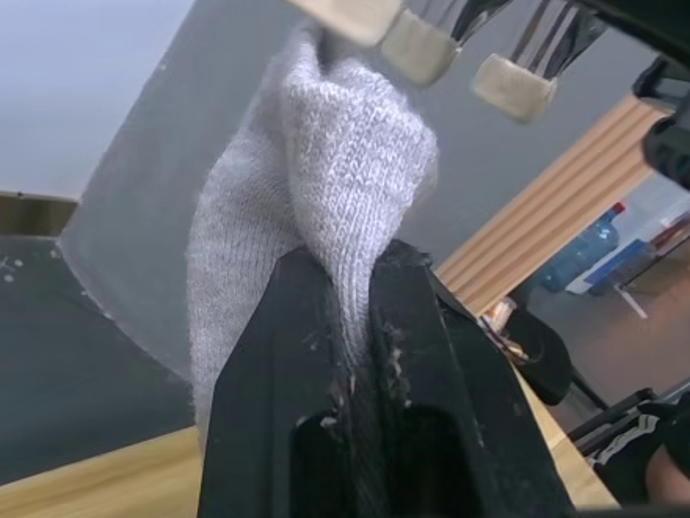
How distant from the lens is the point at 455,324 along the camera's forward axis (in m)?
0.076

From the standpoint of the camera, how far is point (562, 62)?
15.0cm

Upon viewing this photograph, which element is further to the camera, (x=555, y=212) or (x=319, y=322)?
(x=555, y=212)

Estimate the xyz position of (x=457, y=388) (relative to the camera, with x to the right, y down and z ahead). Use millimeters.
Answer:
(12, 13, 65)

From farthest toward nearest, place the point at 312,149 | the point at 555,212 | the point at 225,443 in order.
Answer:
the point at 555,212
the point at 312,149
the point at 225,443

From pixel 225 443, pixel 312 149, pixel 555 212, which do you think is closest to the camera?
pixel 225 443

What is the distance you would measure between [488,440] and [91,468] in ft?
0.676

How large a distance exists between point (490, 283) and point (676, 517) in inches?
15.86

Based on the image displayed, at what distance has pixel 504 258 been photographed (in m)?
0.441

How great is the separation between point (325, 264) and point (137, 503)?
19.0cm

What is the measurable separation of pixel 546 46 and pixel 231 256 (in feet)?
0.326

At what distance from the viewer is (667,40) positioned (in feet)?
0.254

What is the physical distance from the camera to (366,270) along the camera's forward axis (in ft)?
0.263

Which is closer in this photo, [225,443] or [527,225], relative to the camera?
[225,443]

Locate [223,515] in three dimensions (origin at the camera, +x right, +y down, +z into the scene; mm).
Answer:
(-12, 25, 62)

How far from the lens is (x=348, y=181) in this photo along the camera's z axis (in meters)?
0.083

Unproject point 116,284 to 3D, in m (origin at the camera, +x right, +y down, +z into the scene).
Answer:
(-0.382, 0.043, 1.021)

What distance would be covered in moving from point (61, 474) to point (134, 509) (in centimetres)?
3.0

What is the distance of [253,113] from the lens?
0.323 ft

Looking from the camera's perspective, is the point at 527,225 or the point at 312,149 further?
the point at 527,225

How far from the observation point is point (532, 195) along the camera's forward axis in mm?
424

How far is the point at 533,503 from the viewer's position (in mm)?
60
